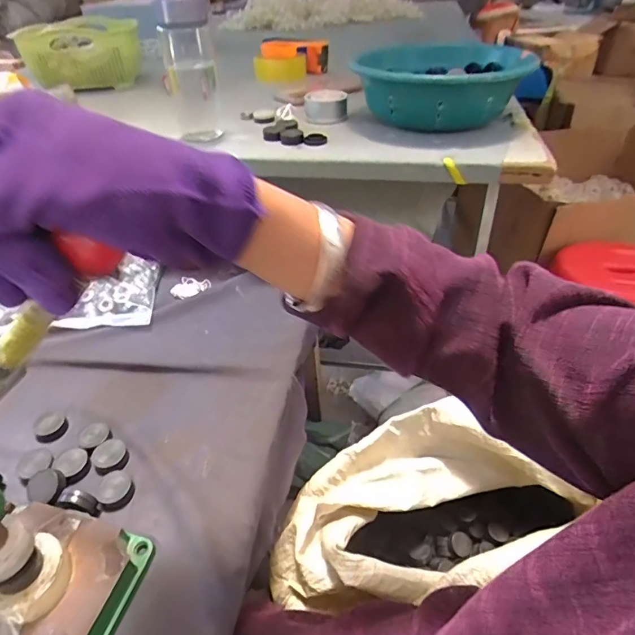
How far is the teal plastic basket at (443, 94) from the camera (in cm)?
69.0
